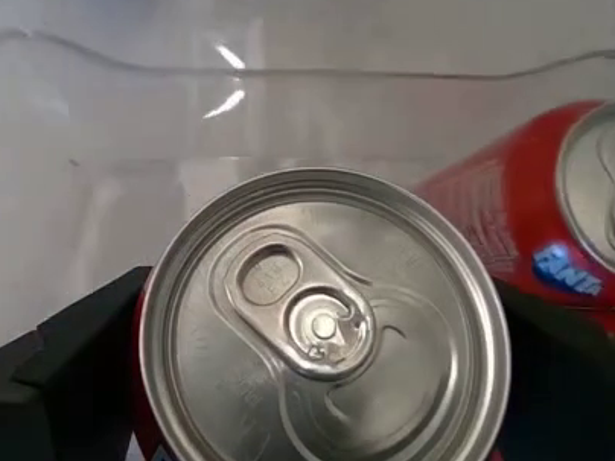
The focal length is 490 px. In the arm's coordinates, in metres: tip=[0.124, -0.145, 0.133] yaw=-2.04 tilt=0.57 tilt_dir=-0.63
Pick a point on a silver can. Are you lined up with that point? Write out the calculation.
Silver can: pixel (326, 344)
Spot straight below the gripper: (312, 292)
Offset right in the picture ~ -0.004 m
Offset up in the picture ~ -0.009 m
Picture right, in the arm's axes = (cos(yaw), sin(yaw)) = (cos(-2.04), sin(-2.04)) = (-0.452, -0.892)
Picture up, in the arm's axes = (-sin(yaw), cos(yaw)) = (0.892, -0.452)
Move = offset right * picture right + offset up * picture up = -0.004 * (-0.452, -0.892) + (-0.009) * (0.892, -0.452) = (-0.006, 0.008) m
Goal = tip + move = (0.124, -0.145) + (-0.006, 0.008) = (0.118, -0.137) m
Distance to move = sqrt((-0.006)**2 + 0.008**2) = 0.010 m
Lined up (within 0.02 m)? 0.010 < 0.02, so yes
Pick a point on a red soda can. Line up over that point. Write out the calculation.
Red soda can: pixel (592, 204)
Spot straight below the gripper: (312, 292)
Offset right in the picture ~ 0.088 m
Offset up in the picture ~ 0.027 m
Picture right, in the arm's axes = (cos(yaw), sin(yaw)) = (cos(-2.04), sin(-2.04)) = (-0.452, -0.892)
Picture up, in the arm's axes = (-sin(yaw), cos(yaw)) = (0.892, -0.452)
Move = offset right * picture right + offset up * picture up = 0.088 * (-0.452, -0.892) + 0.027 * (0.892, -0.452) = (-0.016, -0.091) m
Goal = tip + move = (0.124, -0.145) + (-0.016, -0.091) = (0.108, -0.236) m
Distance to move = sqrt((-0.016)**2 + (-0.091)**2) = 0.092 m
Already lined up (within 0.02 m)? 0.092 >= 0.02, so no
